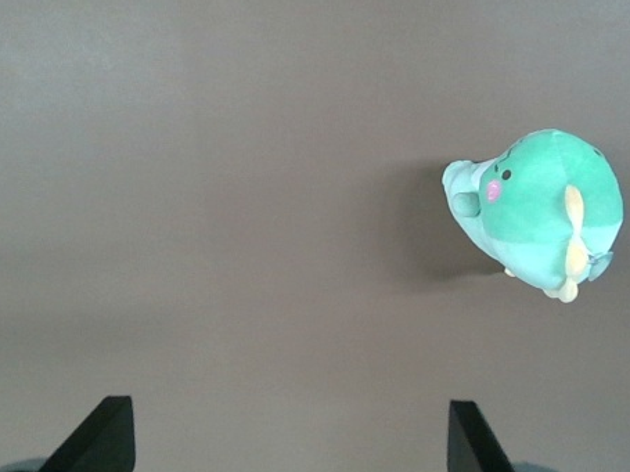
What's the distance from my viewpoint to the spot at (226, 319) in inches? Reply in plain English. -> Approximately 23.9 inches.
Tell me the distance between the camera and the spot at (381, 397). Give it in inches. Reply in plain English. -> About 24.5 inches.
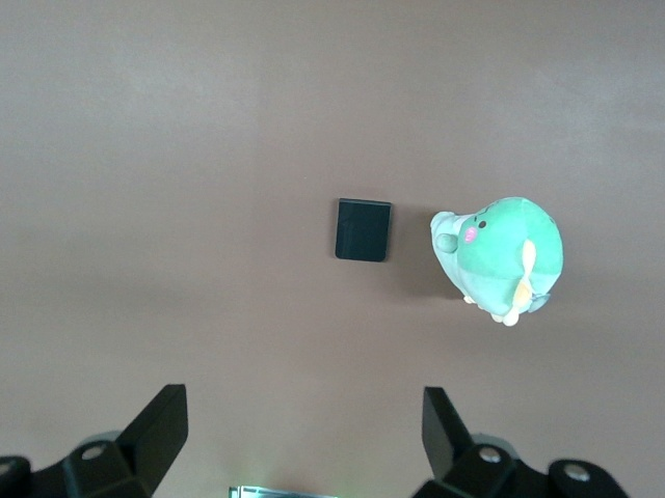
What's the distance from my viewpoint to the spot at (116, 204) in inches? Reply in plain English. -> Approximately 22.8 inches.
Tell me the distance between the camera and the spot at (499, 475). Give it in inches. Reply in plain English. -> About 3.8 inches.
